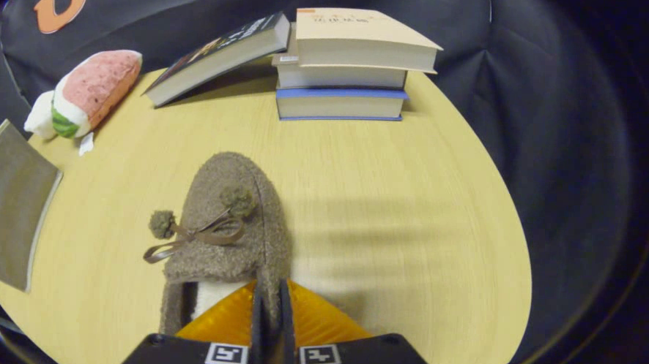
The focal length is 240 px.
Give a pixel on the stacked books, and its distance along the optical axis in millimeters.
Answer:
(353, 63), 229 millimeters

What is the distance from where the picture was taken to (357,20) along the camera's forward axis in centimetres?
25.8

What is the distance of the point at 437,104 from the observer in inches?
13.57

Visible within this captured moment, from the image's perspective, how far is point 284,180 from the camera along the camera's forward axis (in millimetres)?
235

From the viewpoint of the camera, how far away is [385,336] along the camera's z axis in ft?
0.233

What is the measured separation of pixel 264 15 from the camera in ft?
1.491

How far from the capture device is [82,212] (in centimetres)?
18.4

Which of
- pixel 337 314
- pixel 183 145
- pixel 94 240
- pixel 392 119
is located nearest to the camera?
pixel 337 314

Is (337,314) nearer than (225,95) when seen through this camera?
Yes

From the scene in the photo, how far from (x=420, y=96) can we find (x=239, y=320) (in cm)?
41.2

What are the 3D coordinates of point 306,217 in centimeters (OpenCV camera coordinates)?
(-1.6, 3.6, 20.8)

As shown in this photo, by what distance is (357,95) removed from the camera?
10.55 inches

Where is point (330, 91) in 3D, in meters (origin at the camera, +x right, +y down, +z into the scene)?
(0.011, -0.126, 0.269)

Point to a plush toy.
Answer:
(89, 91)

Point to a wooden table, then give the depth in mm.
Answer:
(394,220), 210 mm

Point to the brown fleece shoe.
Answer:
(230, 227)

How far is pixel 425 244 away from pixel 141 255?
0.875 ft

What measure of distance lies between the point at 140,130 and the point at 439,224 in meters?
0.445

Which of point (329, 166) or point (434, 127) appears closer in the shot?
point (329, 166)

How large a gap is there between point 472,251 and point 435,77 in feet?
2.359

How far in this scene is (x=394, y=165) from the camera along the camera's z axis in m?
0.254
